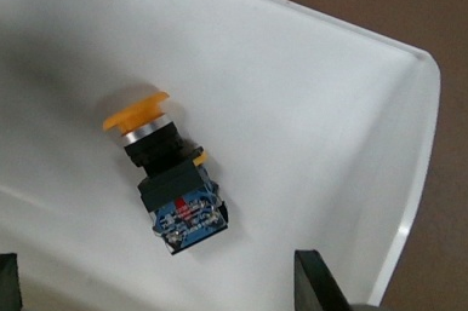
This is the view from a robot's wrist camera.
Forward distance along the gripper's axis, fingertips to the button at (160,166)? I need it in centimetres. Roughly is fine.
In the gripper's forward direction, the gap from the tips to the button at (160,166) measures 8 centimetres.

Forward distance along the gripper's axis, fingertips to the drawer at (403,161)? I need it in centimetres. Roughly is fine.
In the gripper's forward direction, the gap from the tips to the drawer at (403,161) measures 6 centimetres.

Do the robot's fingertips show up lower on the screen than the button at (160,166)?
Yes.

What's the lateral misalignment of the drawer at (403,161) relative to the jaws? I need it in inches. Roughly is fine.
The lateral offset of the drawer at (403,161) from the gripper fingertips is 5 inches right.

